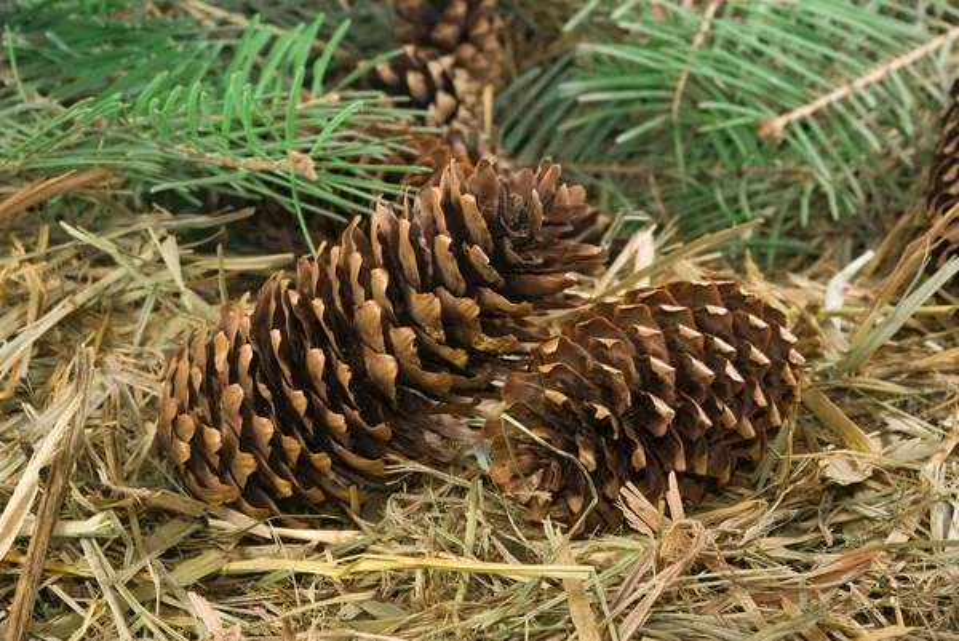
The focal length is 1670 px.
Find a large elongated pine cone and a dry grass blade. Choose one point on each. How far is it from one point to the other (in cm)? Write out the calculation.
Large elongated pine cone: at (370, 342), depth ≈ 35.8 cm
Dry grass blade: at (406, 565), depth ≈ 34.4 cm
Offset across the image ≈ 4.6 cm
Depth offset = 35.8 - 34.4 = 1.4 cm
Total distance = √(offset across the image² + depth offset²) = √(4.6² + 1.4²) = 4.8 cm
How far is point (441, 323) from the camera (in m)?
0.359
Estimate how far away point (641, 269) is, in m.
0.422
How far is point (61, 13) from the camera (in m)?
0.462
